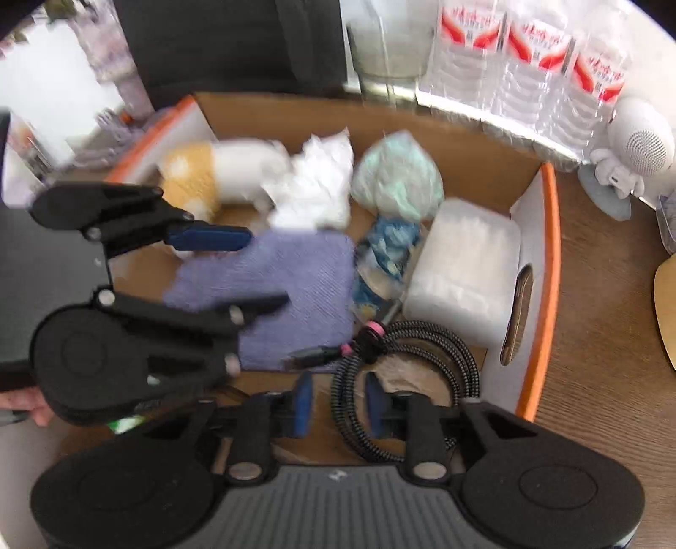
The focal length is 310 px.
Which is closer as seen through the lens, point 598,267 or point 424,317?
point 424,317

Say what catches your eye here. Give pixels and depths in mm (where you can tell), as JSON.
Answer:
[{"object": "pale green bag", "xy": [397, 173], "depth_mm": 197}, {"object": "box stand water bottles", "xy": [527, 76]}, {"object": "purple cloth", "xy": [304, 278], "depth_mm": 219}, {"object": "glass", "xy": [389, 55]}, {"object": "clear plastic box", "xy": [464, 262]}, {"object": "coiled black cable", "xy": [422, 359]}]

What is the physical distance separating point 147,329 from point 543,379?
176 mm

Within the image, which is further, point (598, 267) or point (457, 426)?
point (598, 267)

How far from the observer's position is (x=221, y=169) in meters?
0.225

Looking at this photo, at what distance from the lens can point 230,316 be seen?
0.146 meters

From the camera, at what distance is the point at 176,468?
52 mm

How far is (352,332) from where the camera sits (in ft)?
0.679

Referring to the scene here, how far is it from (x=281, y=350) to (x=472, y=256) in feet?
0.449

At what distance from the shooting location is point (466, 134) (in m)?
0.188

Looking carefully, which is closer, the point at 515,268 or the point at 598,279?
the point at 515,268

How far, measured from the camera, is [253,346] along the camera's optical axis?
0.206 meters

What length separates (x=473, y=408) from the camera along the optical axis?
3.27 inches

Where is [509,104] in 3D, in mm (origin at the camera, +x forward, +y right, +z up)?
(233, 171, 200)

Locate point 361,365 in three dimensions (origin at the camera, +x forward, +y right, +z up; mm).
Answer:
(190, 14, -37)

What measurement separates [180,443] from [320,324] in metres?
0.149

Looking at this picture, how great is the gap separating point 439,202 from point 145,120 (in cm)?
47.2

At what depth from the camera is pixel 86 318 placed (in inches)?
3.63
